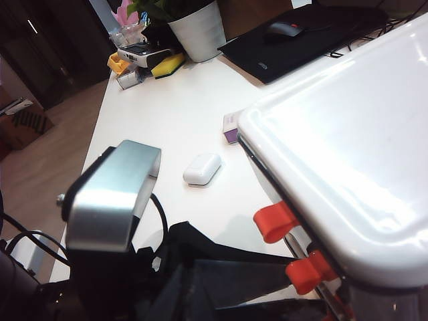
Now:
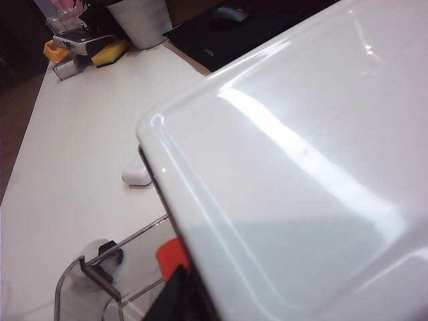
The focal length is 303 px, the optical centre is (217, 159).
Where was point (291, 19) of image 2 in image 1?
[346, 34]
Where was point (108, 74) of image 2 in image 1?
[165, 85]
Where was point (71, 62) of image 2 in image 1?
[133, 73]
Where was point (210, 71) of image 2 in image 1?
[263, 83]
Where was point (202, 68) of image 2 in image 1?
[255, 80]
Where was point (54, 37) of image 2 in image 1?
[119, 50]
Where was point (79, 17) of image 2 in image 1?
[142, 32]
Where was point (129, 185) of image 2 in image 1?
[188, 184]
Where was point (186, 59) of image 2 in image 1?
[239, 72]
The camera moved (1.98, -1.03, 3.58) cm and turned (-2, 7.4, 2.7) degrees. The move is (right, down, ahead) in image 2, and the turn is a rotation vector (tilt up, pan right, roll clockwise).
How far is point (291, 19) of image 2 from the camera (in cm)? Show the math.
In image 1: (346, 34)
Lens distortion: small
Corrected for the turn = (346, 34) rotated by (2, -7.4, -2.7) degrees = (298, 22)
Parallax in x = 298 − 291 = 7 px, too small to triangulate
Estimated depth ≈ 57.2 cm
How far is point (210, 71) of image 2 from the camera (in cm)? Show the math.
In image 1: (263, 83)
Lens distortion: small
Corrected for the turn = (263, 83) rotated by (2, -7.4, -2.7) degrees = (220, 71)
Parallax in x = 220 − 210 = 10 px
Pixels from centre = 220 − 217 = 3 px
Depth = (focal length × move right − pixels from centre × move ahead) ÷ parallax = (303 × 1.98 − 3 × 3.58) ÷ 10 = (599.94 − 10.74) ÷ 10 = 589.2 ÷ 10 = 58.9 cm
